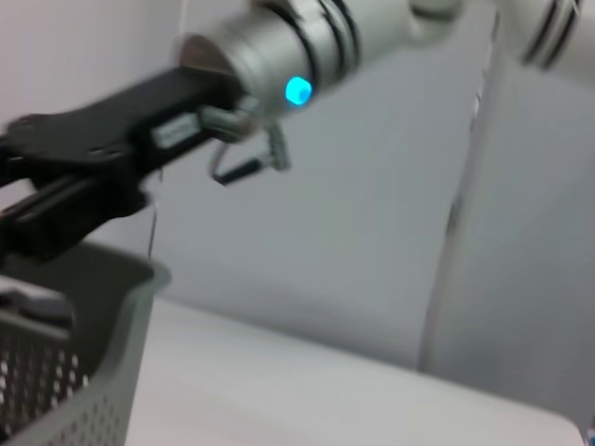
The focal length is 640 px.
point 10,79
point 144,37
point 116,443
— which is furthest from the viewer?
point 144,37

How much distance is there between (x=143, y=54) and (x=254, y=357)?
0.390 meters

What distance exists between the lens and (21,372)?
41.1cm

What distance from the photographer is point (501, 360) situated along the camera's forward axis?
2.808 feet

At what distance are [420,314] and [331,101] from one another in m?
0.298

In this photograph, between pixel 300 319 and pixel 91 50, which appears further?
pixel 300 319

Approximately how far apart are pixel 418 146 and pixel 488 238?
0.148m

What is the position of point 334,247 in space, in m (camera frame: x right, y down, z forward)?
(0.048, 0.032, 0.849)

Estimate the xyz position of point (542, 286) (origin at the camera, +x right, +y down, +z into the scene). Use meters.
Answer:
(0.313, 0.081, 0.840)

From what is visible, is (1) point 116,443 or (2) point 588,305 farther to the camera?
(2) point 588,305

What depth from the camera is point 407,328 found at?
849 millimetres

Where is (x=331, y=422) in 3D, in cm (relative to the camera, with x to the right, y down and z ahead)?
(3.4, 19.7, 64.0)

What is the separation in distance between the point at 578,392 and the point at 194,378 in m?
0.517

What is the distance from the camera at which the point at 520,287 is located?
839mm

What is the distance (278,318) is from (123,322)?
0.577 metres

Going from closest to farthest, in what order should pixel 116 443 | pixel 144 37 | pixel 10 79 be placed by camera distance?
1. pixel 116 443
2. pixel 10 79
3. pixel 144 37

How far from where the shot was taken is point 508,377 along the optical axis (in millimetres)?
860

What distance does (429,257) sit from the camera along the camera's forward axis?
0.832 metres

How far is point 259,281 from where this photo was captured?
0.871m

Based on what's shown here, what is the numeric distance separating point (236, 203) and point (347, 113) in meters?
0.189

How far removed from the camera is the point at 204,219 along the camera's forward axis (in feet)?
2.859

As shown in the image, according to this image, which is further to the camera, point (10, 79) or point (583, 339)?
point (583, 339)

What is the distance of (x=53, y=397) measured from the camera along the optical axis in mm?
406
